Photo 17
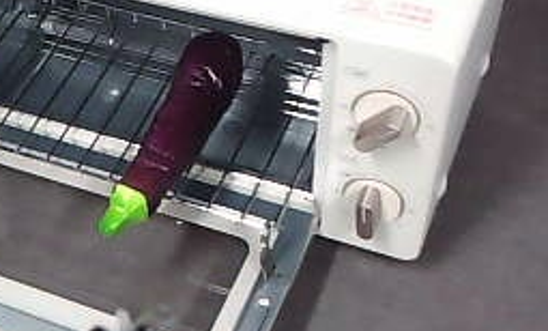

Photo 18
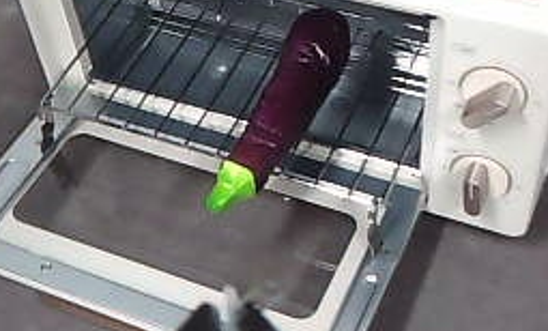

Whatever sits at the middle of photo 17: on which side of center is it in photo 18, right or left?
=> Right
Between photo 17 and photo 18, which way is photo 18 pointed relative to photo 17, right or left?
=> Left
